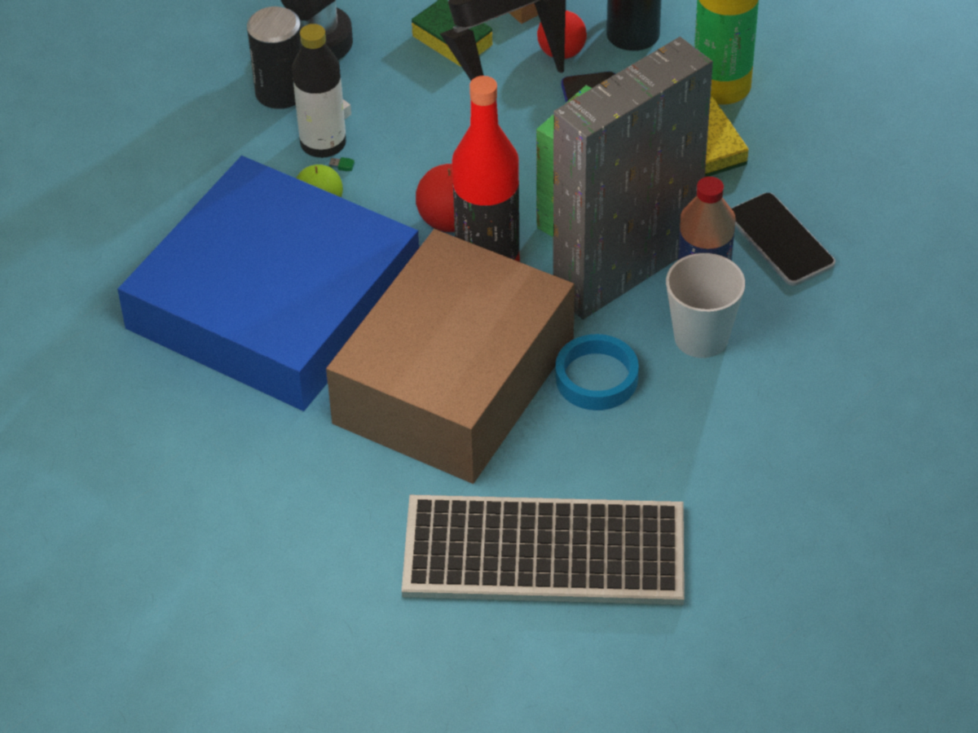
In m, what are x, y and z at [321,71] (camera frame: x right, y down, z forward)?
(-0.202, -0.357, 2.946)

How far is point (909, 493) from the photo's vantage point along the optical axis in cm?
269.2

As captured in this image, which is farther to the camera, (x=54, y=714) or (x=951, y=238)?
(x=951, y=238)

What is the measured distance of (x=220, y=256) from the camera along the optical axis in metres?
2.844

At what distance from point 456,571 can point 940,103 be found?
3.119 ft

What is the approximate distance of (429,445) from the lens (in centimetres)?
269.9

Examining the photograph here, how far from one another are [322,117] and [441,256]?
304 mm

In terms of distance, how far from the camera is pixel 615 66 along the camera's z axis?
10.325 ft

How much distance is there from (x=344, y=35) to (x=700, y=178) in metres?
0.565

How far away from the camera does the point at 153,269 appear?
2.832 meters

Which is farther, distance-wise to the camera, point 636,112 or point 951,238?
point 951,238

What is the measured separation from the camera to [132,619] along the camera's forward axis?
2.601 metres

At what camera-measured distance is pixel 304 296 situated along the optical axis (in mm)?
2801

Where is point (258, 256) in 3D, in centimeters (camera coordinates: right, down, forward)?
(-26.8, -12.8, 284.3)

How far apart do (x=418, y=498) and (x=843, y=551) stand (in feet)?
1.529

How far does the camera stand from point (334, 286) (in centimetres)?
281.1
